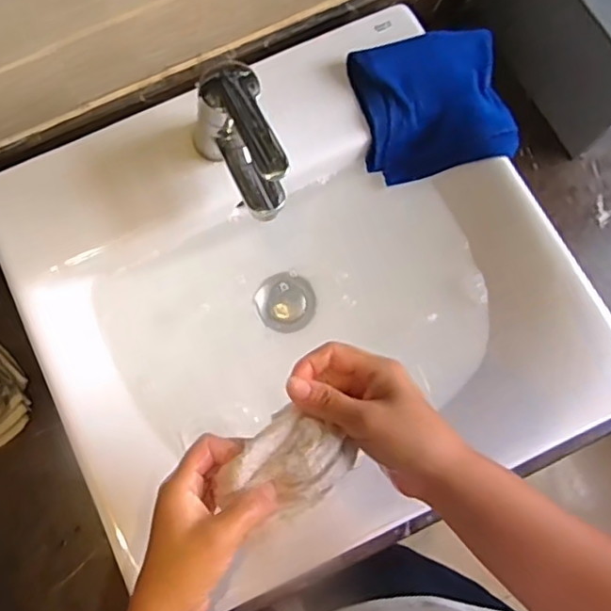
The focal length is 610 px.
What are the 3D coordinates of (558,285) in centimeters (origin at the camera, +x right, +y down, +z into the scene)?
(21.8, -1.7, 58.3)

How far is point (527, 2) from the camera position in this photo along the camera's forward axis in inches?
27.67

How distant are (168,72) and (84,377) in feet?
1.063

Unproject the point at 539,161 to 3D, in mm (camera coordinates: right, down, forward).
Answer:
(259, -166, 751)

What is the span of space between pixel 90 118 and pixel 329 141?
0.807 ft

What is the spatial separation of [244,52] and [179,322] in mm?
297

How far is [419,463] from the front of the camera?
14.74 inches

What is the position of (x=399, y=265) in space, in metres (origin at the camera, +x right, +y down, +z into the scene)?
(0.081, -0.037, 0.591)

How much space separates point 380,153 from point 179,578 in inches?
16.59

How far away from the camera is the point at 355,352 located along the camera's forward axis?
0.408m

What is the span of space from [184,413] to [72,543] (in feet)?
0.659

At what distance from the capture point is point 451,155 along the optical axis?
59.3 centimetres

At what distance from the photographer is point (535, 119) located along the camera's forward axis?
0.762 metres

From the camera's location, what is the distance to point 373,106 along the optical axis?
0.583m

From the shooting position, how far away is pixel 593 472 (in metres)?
1.396

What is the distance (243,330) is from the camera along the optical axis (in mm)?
577

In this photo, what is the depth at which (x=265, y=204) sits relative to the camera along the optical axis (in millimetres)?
500
